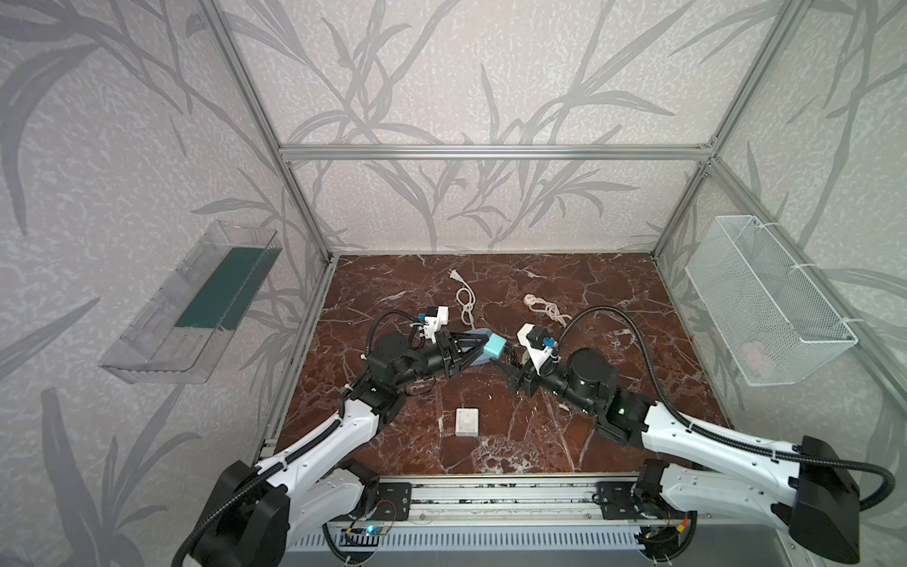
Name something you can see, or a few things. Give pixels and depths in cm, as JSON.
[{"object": "white charger adapter", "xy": [467, 425], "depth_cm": 83.5}, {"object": "aluminium front rail", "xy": [591, 498], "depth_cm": 73.7}, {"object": "white wire mesh basket", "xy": [782, 342], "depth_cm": 63.2}]
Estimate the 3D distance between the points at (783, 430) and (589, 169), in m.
0.800
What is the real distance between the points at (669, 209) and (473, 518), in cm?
106.6
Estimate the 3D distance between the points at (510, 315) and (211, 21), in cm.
98.4
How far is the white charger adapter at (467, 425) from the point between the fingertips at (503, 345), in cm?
25.7
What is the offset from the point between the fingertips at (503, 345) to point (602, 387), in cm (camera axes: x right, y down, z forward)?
14.3, 3.8, -16.7
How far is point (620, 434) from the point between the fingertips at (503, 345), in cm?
26.4
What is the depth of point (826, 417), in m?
0.679
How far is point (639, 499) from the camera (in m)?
0.665
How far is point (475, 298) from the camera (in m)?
1.110
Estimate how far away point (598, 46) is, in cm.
79.6
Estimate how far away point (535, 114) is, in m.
0.914
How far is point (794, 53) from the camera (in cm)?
74.7
